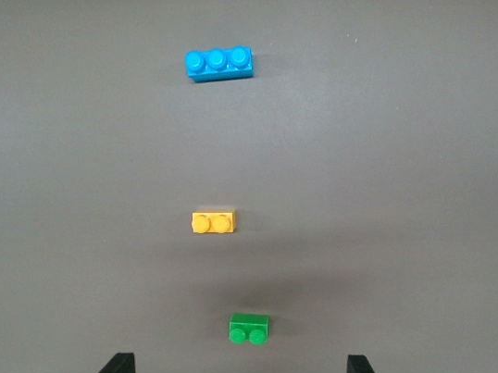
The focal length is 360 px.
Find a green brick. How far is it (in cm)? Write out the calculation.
Location: (247, 326)
Edges: (229, 327), (268, 330)
Span in pixels = √((268 − 229)² + (330 − 327)²) = 39 px
Real span ≈ 6.3 cm
Depth = focal length × real span / span in pixels = 360 × 6.3 / 39 = 58.2 cm
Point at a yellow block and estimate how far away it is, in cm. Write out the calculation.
Location: (205, 221)
Edges: (192, 221), (235, 221)
Span in pixels = 235 − 192 = 43 px
Real span ≈ 6.5 cm
Depth = focal length × real span / span in pixels = 360 × 6.5 / 43 = 54.4 cm
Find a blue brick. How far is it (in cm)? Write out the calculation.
Location: (217, 64)
Edges: (186, 67), (252, 61)
Span in pixels = √((252 − 186)² + (67 − 61)²) = 66 px
Real span ≈ 9.4 cm
Depth = focal length × real span / span in pixels = 360 × 9.4 / 66 = 51.3 cm
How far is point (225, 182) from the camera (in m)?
0.581
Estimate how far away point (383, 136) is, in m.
0.560
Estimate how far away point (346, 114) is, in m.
0.556
